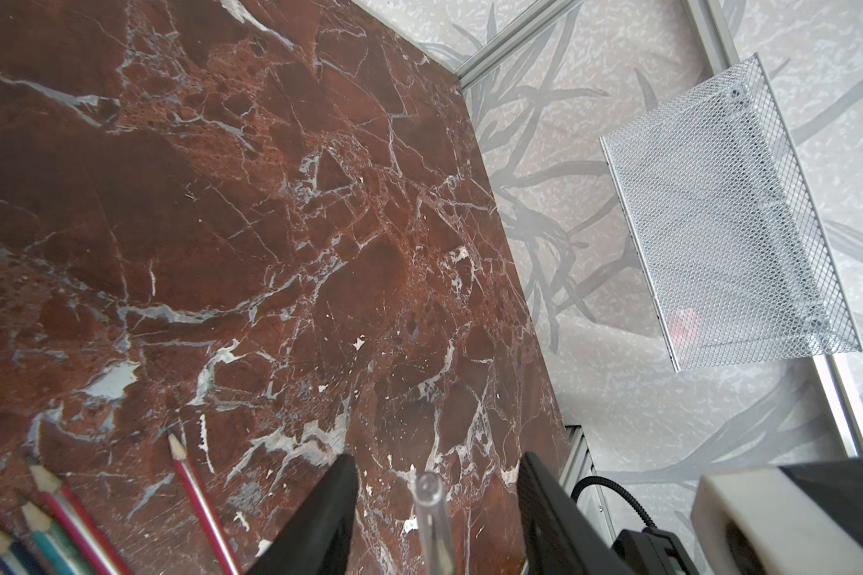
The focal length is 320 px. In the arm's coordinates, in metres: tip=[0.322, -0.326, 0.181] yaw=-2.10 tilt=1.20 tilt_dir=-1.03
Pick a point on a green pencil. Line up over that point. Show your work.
Green pencil: pixel (60, 542)
Going straight down, the gripper lands at: (215, 468)
Gap right in the picture ≈ -0.054 m
Gap up in the picture ≈ -0.027 m
Picture right, in the arm's axes = (cos(yaw), sin(yaw)) = (cos(-2.10), sin(-2.10)) = (-0.505, -0.863)
Picture up, in the arm's axes = (-sin(yaw), cos(yaw)) = (0.863, -0.505)
Move = gap right × picture right + gap up × picture up = -0.054 × (-0.505, -0.863) + (-0.027) × (0.863, -0.505) = (0.004, 0.060) m
Goal = tip + move = (0.322, -0.326) + (0.004, 0.060) = (0.326, -0.266) m
Distance to move = √(0.004² + 0.060²) = 0.060 m
Lined up already (within 0.02 m)? 0.060 ≥ 0.02, so no
